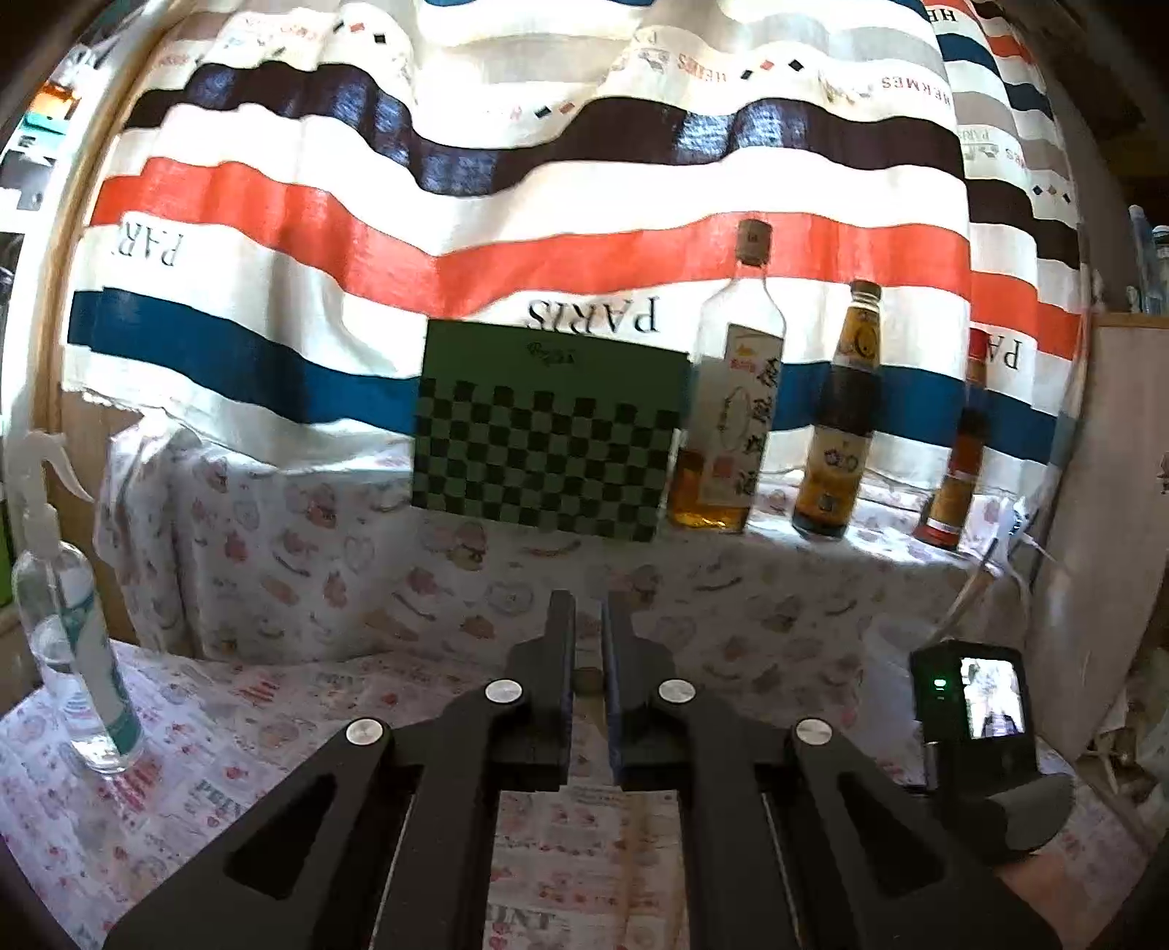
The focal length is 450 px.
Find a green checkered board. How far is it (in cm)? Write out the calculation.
Pixel: (497, 453)
Edge pixels: (415, 440), (666, 477)
Span in the image = √((666 - 415)² + (477 - 440)²) = 254 px
Physical span ≈ 17.1 cm
Distance = focal length × physical span / span in the image = 450 × 17.1 / 254 = 30.3 cm
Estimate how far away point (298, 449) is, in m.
0.331
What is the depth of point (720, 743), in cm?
6.2
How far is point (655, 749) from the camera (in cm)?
6.8
